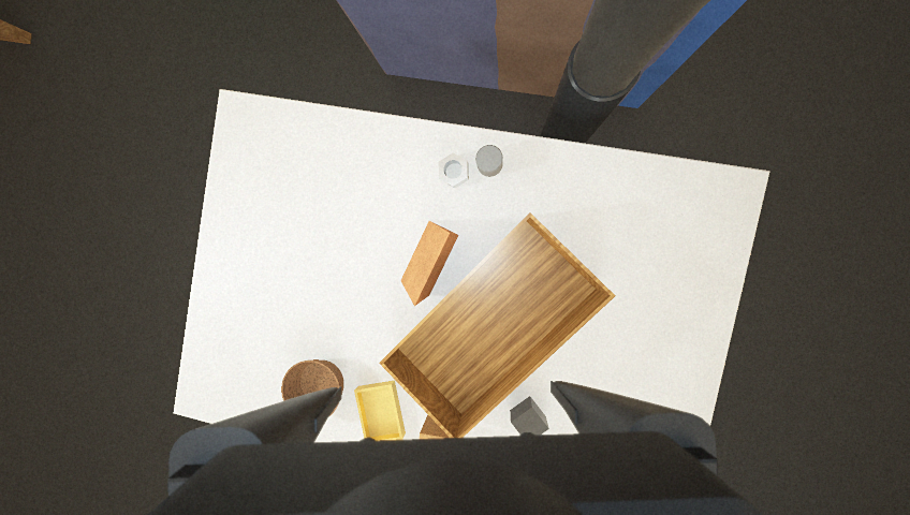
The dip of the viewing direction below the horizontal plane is 83°.
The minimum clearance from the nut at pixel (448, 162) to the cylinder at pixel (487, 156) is 0.5 inches.
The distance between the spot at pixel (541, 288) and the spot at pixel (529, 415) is 6.5 inches.
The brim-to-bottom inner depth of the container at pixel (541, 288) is 2.6 inches.
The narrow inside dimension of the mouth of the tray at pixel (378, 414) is 1.9 inches.
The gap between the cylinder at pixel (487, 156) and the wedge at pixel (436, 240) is 3.5 inches.
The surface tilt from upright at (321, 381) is 90°.
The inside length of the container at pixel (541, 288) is 10.0 inches.
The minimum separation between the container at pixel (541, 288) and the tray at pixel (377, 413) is 1.4 inches.
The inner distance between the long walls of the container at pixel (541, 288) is 5.1 inches.
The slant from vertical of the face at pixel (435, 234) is 27°.
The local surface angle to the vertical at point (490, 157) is 90°.
